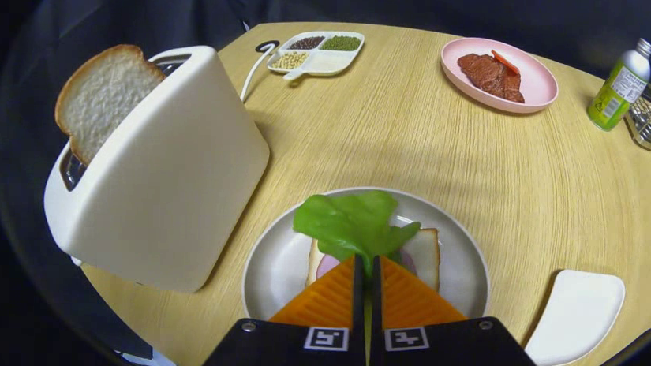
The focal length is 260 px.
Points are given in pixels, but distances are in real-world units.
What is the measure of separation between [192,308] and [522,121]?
0.484 meters

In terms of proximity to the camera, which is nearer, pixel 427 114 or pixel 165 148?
pixel 165 148

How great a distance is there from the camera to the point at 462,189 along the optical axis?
238 mm

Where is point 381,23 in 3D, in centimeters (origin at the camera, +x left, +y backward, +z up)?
(-13.1, -54.6, 48.0)

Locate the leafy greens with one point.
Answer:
[353,222]

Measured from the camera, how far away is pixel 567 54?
319 millimetres

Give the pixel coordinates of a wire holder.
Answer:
(650,118)

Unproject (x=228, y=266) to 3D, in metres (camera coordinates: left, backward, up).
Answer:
(0.100, -0.236, -0.097)

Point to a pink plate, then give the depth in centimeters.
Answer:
(536, 90), 28.8 centimeters

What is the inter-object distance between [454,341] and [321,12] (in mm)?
842

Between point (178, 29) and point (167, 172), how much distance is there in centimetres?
81.4

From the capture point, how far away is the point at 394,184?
0.257 metres

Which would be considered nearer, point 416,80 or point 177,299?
point 177,299

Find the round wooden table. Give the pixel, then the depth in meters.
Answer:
(551, 177), 0.219 meters

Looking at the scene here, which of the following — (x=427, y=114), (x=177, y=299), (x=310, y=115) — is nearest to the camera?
(x=177, y=299)

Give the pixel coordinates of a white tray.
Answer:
[576,315]

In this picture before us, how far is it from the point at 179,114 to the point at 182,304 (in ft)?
0.716

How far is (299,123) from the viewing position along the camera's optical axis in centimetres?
32.5

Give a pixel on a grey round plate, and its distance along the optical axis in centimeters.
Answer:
(274, 263), 21.0 centimeters

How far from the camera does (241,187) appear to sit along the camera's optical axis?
245 millimetres

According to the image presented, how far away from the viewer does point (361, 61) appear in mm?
387

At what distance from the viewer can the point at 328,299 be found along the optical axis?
106 millimetres

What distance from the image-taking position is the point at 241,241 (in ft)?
0.816
